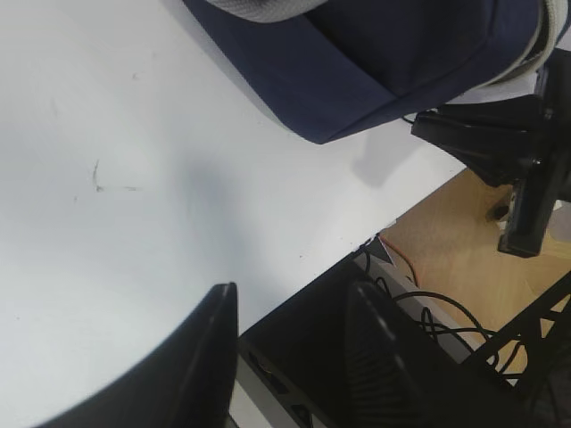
**Question:** Am I, at my fingertips, closer than 20 cm to the bag seen at (384, 62)? Reply YES or NO.
**Answer:** YES.

